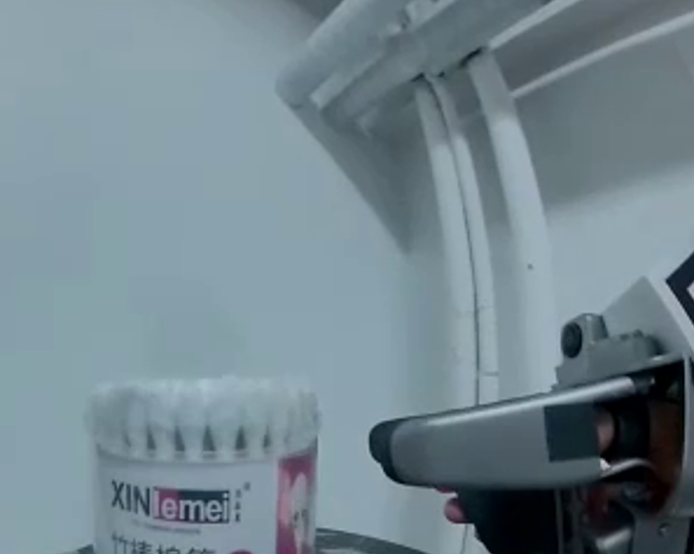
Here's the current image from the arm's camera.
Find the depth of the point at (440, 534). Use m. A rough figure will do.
0.88 m

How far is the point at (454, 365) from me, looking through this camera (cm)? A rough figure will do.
101 cm

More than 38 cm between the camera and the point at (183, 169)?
Yes

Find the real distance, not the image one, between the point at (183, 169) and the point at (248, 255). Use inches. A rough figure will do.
11 in

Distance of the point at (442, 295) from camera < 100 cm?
No

